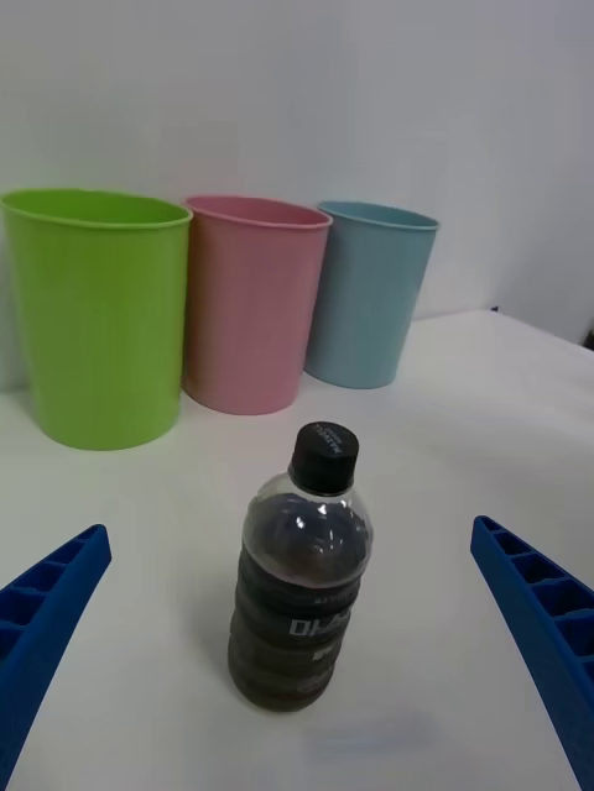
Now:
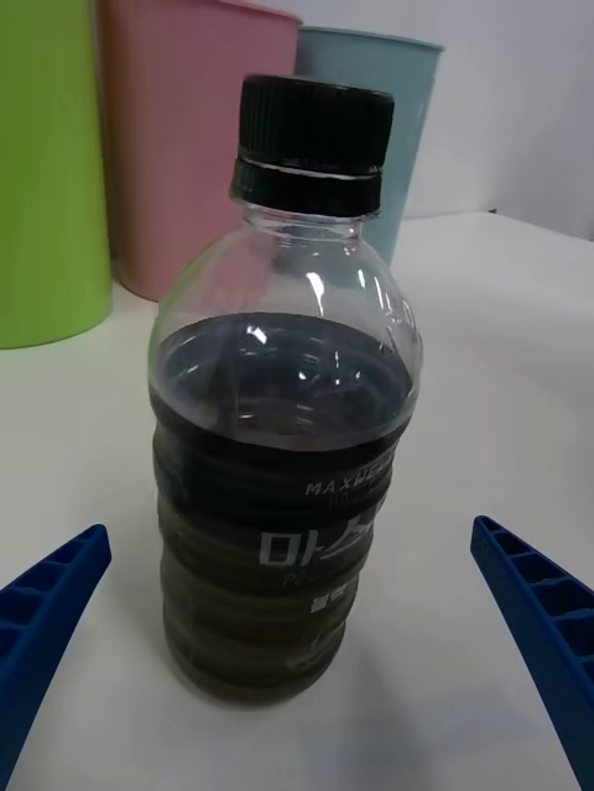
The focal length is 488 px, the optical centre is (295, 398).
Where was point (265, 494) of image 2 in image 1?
[295, 603]
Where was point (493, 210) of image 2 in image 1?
[495, 308]
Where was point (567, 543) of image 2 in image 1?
[490, 625]
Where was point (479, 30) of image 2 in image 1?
[480, 179]
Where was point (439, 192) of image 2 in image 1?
[446, 297]
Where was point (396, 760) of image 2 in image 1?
[357, 750]
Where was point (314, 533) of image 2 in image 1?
[317, 620]
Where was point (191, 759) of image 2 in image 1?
[242, 738]
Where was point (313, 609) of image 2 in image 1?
[314, 658]
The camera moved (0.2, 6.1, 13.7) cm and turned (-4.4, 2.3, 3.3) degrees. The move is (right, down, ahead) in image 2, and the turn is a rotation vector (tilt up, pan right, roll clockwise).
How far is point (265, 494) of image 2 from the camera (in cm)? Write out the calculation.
Match in image 1: (295, 603)
Lens distortion: small
Without the rotation = (295, 603) rotated by (4.4, -2.3, -3.3) degrees = (286, 561)
Parallax in y = 561 - 494 = 67 px
Pixels from centre = 561 - 398 = 163 px
Depth = (focal length * move down - pixels from centre * move ahead) / parallax = (488 * 6.1 - 163 * 13.7) / 67 = (2976.8 - 2233.1) / 67 = 743.7 / 67 = 11.1 cm
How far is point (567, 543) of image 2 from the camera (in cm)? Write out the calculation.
Match in image 1: (490, 625)
Lens distortion: small
Without the rotation = (490, 625) rotated by (4.4, -2.3, -3.3) degrees = (473, 568)
Parallax in x = 473 - 567 = -94 px
Pixels from centre = 473 - 295 = 178 px
Depth = (focal length * move right - pixels from centre * move ahead) / parallax = (488 * 0.2 - 178 * 13.7) / (-94) = (97.6 - 2438.6) / (-94) = -2341 / (-94) = 24.9 cm
